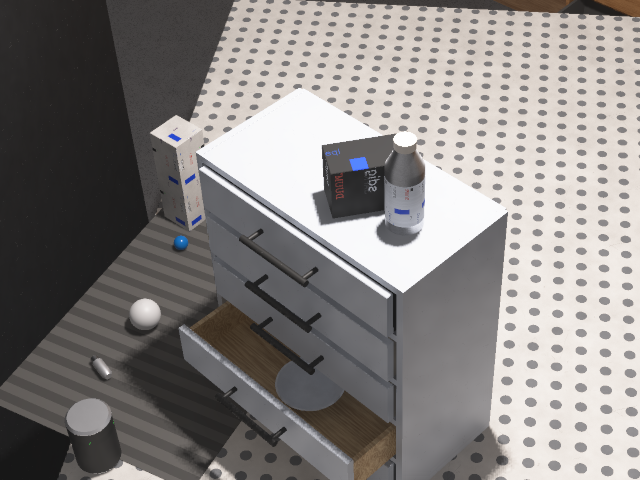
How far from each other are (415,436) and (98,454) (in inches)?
20.17

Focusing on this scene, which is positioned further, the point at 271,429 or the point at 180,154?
the point at 180,154

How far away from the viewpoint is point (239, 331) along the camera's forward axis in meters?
2.033

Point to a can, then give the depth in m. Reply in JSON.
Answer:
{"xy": [93, 435], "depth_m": 1.898}

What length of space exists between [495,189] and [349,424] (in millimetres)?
733

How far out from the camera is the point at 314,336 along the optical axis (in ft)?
5.889

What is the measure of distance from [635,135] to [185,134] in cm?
94.9

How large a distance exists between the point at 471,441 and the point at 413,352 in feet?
1.230

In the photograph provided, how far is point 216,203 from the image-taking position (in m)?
1.803

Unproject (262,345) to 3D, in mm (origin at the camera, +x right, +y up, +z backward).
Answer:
(-95, -175, -2009)

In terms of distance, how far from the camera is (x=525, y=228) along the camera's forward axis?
234.1 cm

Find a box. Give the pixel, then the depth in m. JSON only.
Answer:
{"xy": [179, 171], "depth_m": 2.265}

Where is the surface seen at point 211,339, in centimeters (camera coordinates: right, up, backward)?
(-18.0, -16.5, -200.6)

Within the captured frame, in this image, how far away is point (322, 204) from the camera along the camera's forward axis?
169.8cm

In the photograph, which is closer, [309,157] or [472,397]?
[309,157]

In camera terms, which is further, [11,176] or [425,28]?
[425,28]

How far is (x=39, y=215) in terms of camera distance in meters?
2.720

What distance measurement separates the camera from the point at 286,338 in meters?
1.869

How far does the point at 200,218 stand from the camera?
2381 millimetres
